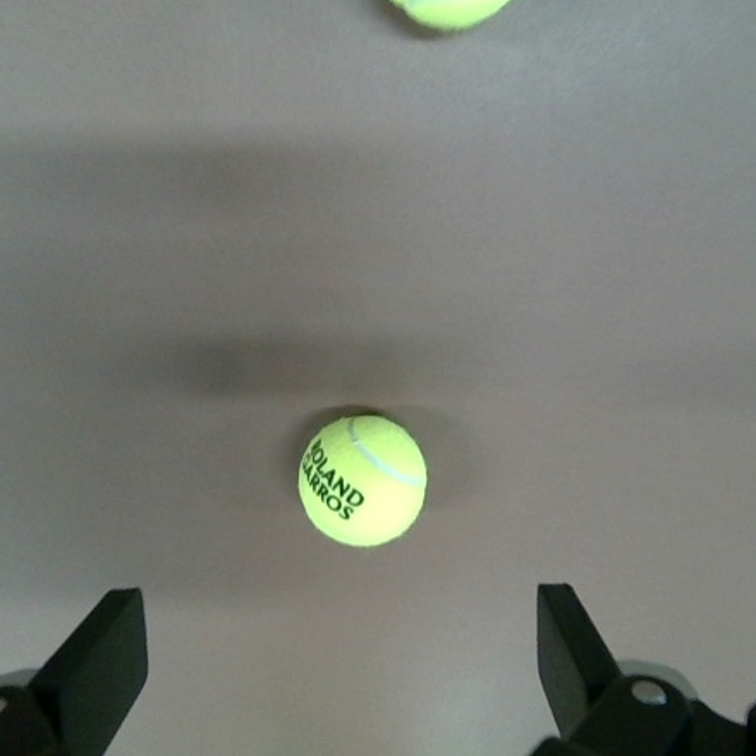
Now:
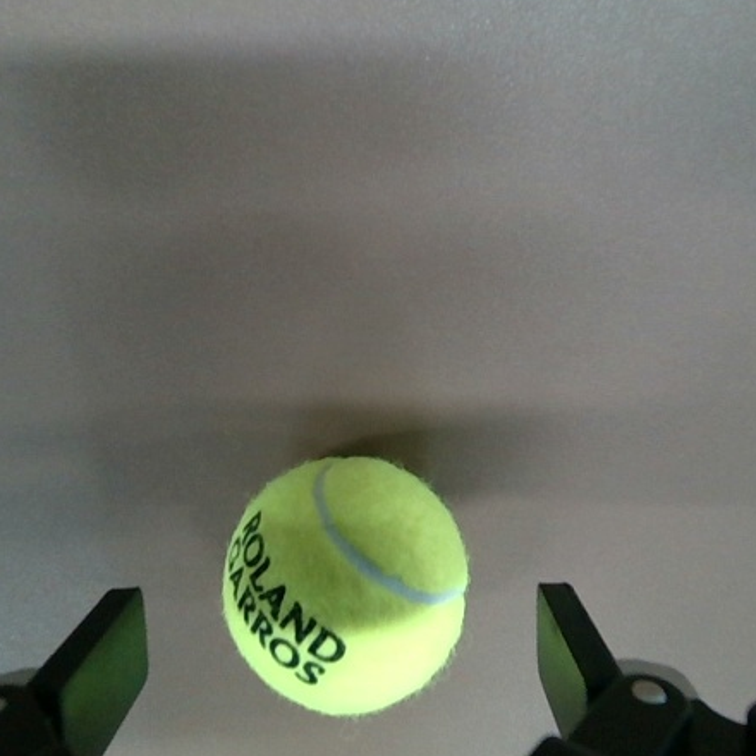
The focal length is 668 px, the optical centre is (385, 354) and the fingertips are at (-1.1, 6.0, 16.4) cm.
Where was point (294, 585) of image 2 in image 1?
[339, 469]
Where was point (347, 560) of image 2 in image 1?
[365, 458]
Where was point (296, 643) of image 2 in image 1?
[340, 497]
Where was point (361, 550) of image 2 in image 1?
[371, 454]
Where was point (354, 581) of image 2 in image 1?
[369, 468]
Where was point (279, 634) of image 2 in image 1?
[331, 493]
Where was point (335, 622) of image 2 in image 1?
[359, 486]
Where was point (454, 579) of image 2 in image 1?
[417, 473]
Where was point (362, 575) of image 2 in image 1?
[373, 465]
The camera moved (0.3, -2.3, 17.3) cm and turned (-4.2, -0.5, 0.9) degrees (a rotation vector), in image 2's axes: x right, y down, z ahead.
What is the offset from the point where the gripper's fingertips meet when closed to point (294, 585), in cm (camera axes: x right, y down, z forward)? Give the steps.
Same point in image 1: (339, 469)
Lens distortion: small
Corrected for the turn = (339, 469) rotated by (4.2, 0.5, -0.9) degrees = (347, 420)
Parallax in y = 420 − 585 = -165 px
Pixels from centre = 420 − 354 = 66 px
Depth = (focal length × move down − pixels from centre × move ahead) ÷ parallax = (668 × (-2.3) − 66 × 17.3) ÷ (-165) = (-1536.4 − 1141.8) ÷ (-165) = -2678.2 ÷ (-165) = 16.2 cm
Right of the camera = (x − centre x) × depth ÷ focal length = (294 − 385) × 16.2 ÷ 668 = -2.2 cm
Down from the camera = (y − centre y) × depth ÷ focal length = (585 − 354) × 16.2 ÷ 668 = 5.6 cm
From the fingertips = (right, down, depth) − fingertips = (-2.2, 5.6, 16.2) − (-1.1, 6.0, 16.4) = (-1.1, -0.4, -0.2) cm
Between the fingers? yes
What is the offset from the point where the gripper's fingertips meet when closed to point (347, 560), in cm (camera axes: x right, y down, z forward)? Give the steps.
Same point in image 1: (365, 458)
Lens distortion: small
Corrected for the turn = (365, 458) rotated by (4.2, 0.5, -0.9) degrees = (372, 409)
Parallax in y = 409 − 560 = -151 px
Pixels from centre = 409 − 354 = 55 px
Depth = (focal length × move down − pixels from centre × move ahead) ÷ parallax = (668 × (-2.3) − 55 × 17.3) ÷ (-151) = (-1536.4 − 951.5) ÷ (-151) = -2487.9 ÷ (-151) = 16.5 cm
Right of the camera = (x − centre x) × depth ÷ focal length = (347 − 385) × 16.5 ÷ 668 = -0.9 cm
Down from the camera = (y − centre y) × depth ÷ focal length = (560 − 354) × 16.5 ÷ 668 = 5.1 cm
From the fingertips = (right, down, depth) − fingertips = (-0.9, 5.1, 16.5) − (-1.1, 6.0, 16.4) = (0.2, -0.9, 0.1) cm
Between the fingers? yes
